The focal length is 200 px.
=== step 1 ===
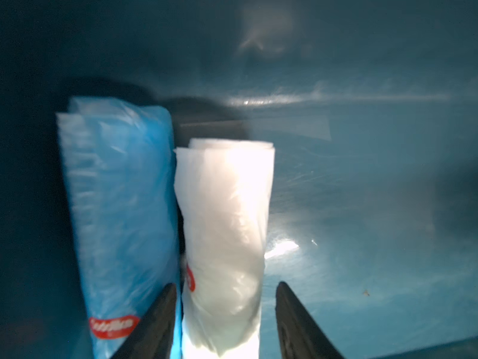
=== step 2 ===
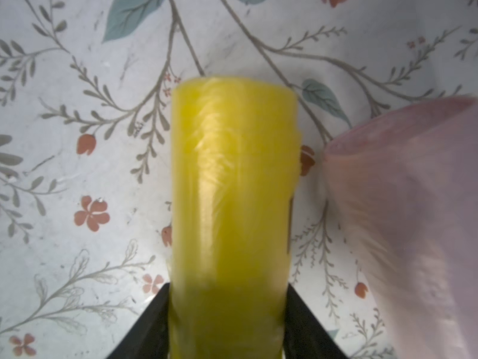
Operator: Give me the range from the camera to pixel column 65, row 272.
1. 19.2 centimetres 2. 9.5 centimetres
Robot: 2.
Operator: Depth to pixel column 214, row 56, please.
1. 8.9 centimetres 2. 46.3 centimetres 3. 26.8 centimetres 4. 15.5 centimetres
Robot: 1.
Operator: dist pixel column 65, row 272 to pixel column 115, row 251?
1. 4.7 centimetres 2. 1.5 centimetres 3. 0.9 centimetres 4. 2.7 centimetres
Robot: 4.
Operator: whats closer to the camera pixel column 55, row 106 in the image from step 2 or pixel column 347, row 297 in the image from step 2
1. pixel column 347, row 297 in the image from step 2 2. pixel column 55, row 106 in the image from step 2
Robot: 2.
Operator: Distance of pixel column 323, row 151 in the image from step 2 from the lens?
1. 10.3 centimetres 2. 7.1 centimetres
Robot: 1.
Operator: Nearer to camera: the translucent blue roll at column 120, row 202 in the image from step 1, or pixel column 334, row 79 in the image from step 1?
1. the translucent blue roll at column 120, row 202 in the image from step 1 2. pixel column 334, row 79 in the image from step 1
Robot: 1.
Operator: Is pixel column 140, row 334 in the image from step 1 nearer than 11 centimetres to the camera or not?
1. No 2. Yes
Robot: 2.
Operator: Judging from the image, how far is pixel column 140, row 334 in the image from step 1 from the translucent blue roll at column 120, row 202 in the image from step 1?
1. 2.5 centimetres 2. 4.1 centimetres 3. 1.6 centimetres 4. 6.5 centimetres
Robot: 2.
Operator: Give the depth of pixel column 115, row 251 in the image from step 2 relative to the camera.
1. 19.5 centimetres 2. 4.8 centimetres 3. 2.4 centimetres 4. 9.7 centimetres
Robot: 4.
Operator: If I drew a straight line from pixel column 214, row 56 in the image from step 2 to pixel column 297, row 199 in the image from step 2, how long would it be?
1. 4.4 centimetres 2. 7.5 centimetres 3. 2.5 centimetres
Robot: 2.
